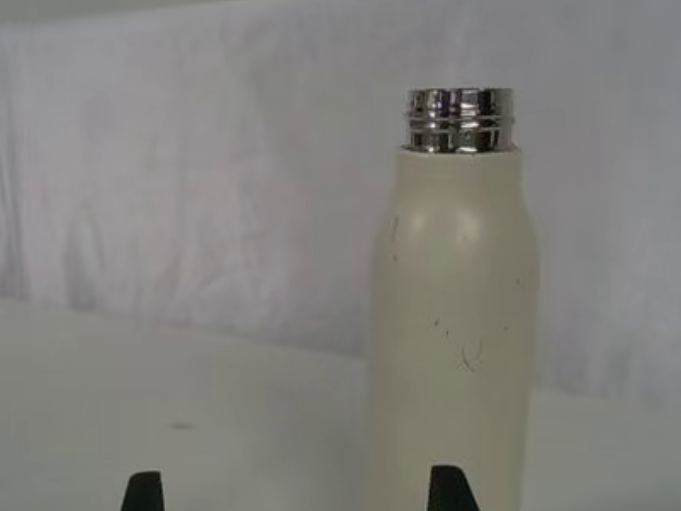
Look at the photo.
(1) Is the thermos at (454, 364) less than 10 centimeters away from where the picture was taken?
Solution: No.
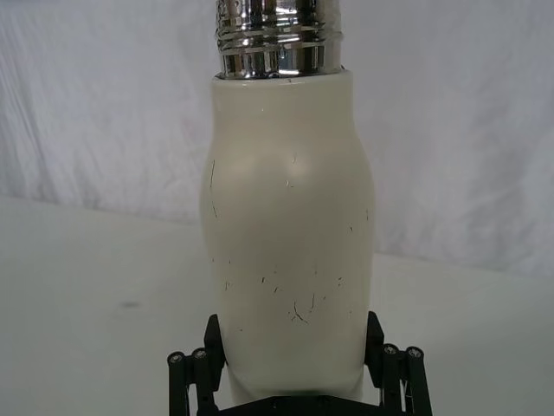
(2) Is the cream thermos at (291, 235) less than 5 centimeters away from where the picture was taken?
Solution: No.
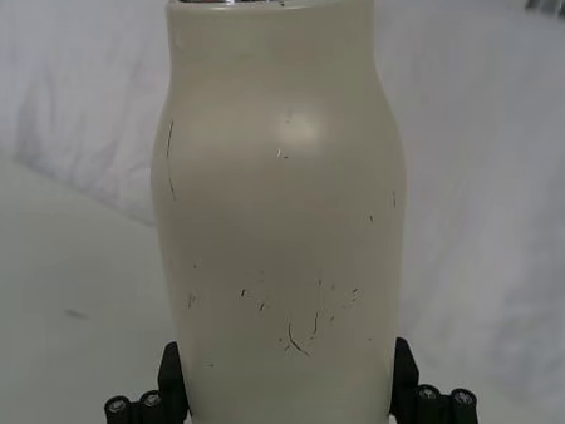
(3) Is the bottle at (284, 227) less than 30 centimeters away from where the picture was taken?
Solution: Yes.
